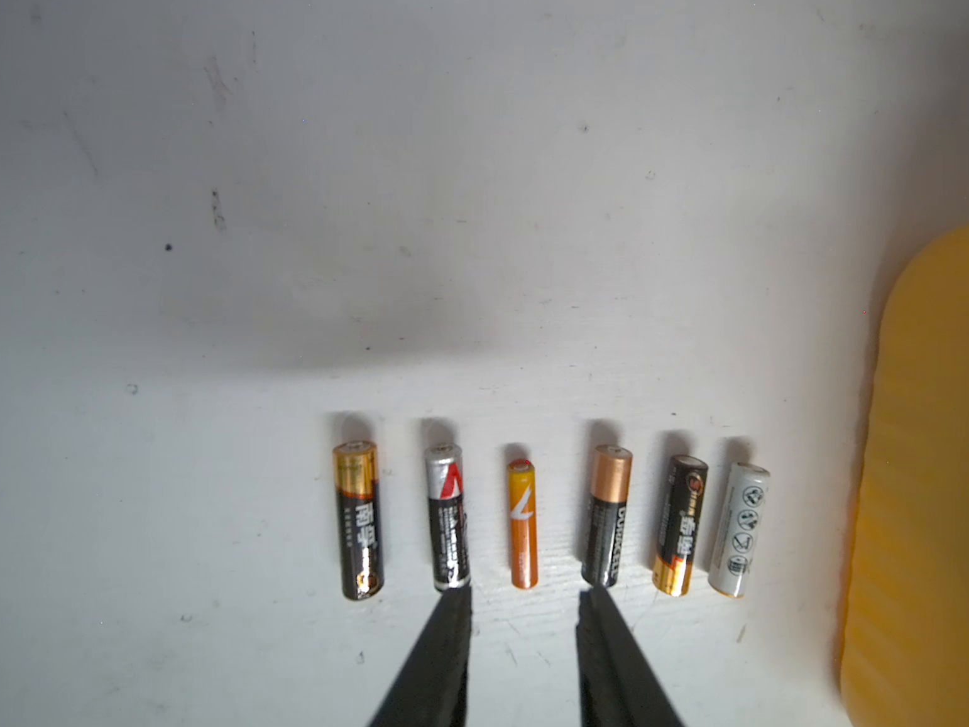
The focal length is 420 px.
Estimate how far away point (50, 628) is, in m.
0.142
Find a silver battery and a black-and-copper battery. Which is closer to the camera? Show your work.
Silver battery: at (741, 514), depth ≈ 16.3 cm
Black-and-copper battery: at (355, 467), depth ≈ 13.8 cm
Comparison: 13.8 < 16.3
Answer: black-and-copper battery
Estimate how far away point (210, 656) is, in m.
0.151
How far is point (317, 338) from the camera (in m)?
0.142
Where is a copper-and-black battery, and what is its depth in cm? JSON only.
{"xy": [611, 459], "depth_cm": 15.3}
